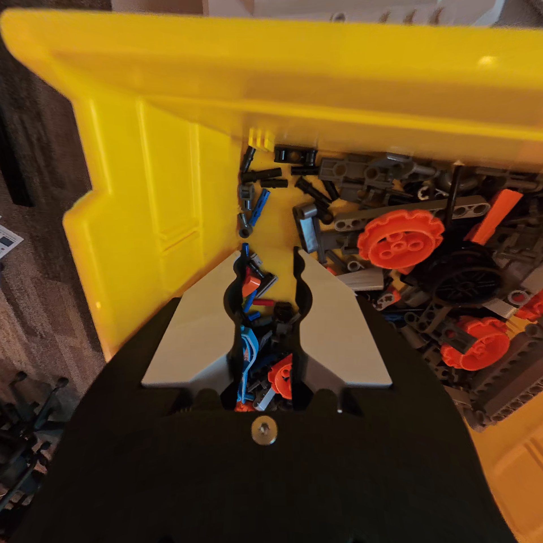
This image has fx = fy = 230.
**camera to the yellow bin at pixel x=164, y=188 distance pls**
About 7.9 cm.

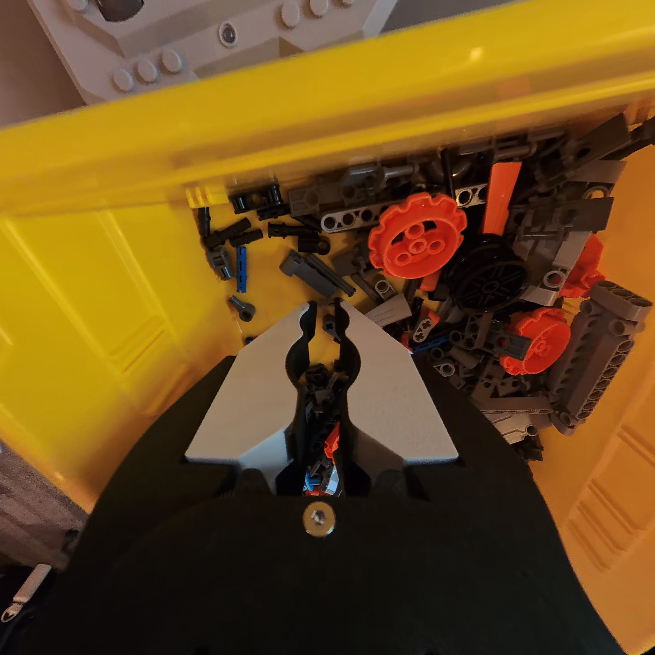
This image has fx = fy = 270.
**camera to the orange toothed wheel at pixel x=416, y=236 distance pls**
About 11.0 cm.

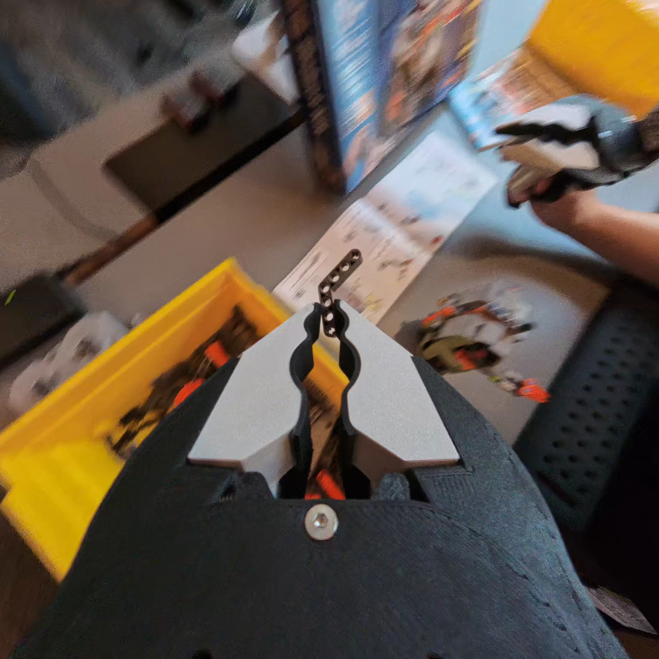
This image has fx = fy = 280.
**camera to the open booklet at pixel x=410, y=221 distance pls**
About 38.2 cm.

